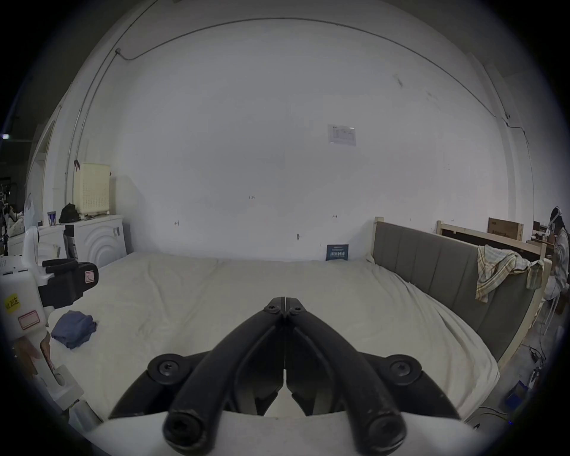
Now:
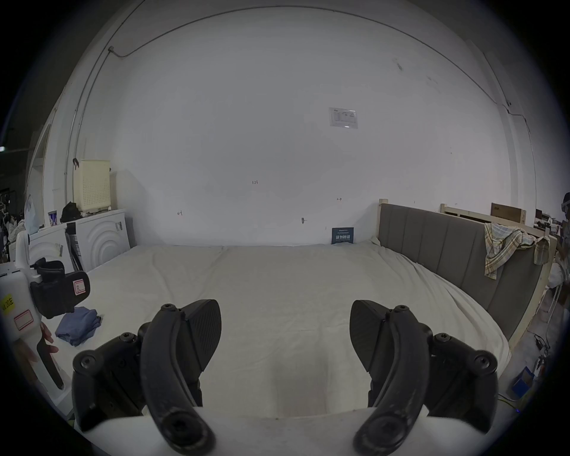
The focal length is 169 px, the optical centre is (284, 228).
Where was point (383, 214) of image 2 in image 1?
[378, 232]
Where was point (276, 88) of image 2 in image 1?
[277, 103]
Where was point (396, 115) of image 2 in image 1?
[395, 132]
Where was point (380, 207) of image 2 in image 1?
[376, 225]
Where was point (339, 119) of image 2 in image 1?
[337, 136]
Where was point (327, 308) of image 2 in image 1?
hidden
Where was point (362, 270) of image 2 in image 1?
[354, 289]
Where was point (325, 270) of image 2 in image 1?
[317, 289]
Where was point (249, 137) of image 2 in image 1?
[248, 152]
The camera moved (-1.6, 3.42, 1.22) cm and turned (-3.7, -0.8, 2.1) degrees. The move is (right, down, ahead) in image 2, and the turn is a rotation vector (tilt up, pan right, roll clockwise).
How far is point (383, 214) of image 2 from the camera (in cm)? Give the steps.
Match in image 1: (378, 232)
Lens distortion: too large to triangulate
Depth by eye ≈ 107.8 cm
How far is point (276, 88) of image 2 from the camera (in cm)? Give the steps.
Match in image 1: (277, 103)
Lens distortion: too large to triangulate
Depth by eye ≈ 100.1 cm
